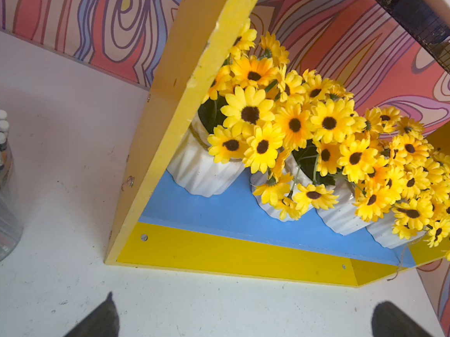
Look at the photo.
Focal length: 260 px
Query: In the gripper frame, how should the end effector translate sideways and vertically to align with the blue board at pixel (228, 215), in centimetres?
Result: left: 2 cm and down: 10 cm
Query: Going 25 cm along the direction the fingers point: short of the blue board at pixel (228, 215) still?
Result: no
